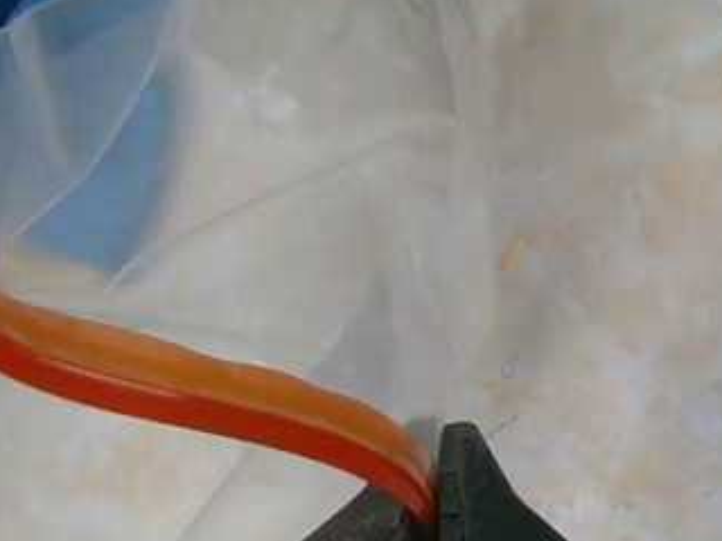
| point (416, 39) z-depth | 37.1cm |
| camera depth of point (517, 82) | 35.0cm |
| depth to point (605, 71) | 33.6cm |
